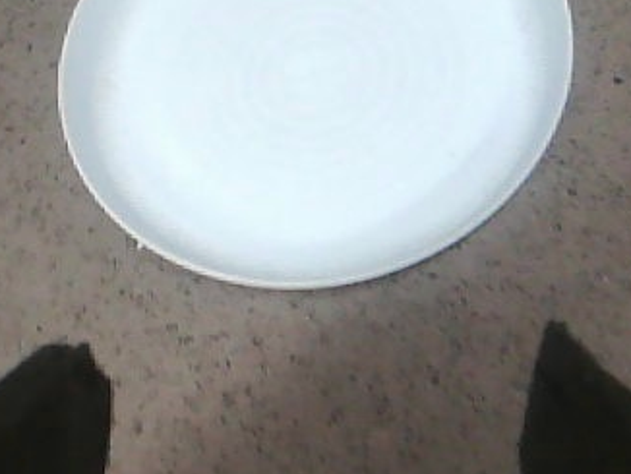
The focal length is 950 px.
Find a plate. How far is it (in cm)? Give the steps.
Position in the image: (312, 72)
Edge pixels: (60, 68), (570, 68)
Apparent size = 570 - 60 = 510 px
Actual size ~ 18.2 cm
Distance = focal length * actual size / apparent size = 950 * 18.2 / 510 = 33.9 cm
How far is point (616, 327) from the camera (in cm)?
30.3
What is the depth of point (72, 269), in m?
0.337
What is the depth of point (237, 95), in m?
0.353
